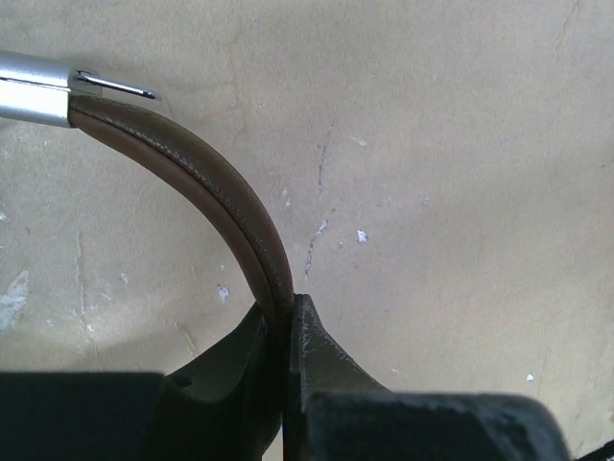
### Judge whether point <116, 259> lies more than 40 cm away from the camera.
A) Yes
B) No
B

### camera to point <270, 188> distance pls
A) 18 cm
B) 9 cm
A

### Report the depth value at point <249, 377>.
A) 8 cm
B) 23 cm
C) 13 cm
A

